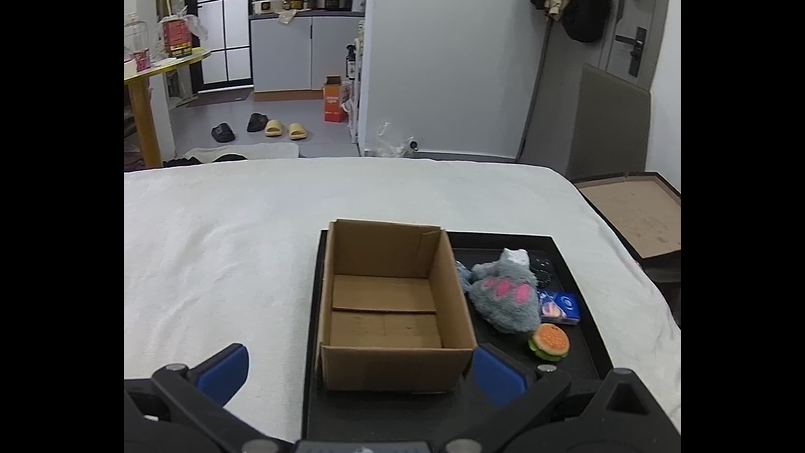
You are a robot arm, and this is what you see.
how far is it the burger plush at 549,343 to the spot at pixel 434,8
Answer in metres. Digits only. 1.618
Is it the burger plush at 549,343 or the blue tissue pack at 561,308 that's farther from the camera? blue tissue pack
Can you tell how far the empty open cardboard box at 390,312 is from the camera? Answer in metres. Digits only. 0.457
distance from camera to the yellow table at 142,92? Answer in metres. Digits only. 0.922
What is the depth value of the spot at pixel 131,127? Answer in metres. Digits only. 1.139
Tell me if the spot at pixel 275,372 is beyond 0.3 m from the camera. yes
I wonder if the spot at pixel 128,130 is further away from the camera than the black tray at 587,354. yes
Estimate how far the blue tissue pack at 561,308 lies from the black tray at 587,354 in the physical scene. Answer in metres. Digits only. 0.084
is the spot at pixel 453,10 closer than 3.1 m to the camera yes
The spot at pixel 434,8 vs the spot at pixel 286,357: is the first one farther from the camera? yes
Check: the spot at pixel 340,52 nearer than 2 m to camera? no
